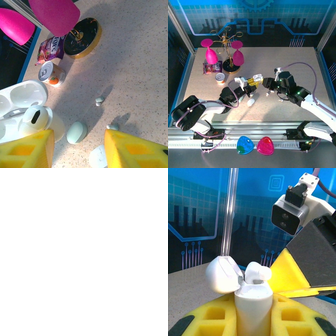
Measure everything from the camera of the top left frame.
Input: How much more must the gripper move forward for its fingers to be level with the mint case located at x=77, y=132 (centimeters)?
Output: 18.5 centimeters
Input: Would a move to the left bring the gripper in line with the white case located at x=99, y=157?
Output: No
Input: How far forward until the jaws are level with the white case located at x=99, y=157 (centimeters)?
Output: 11.8 centimeters
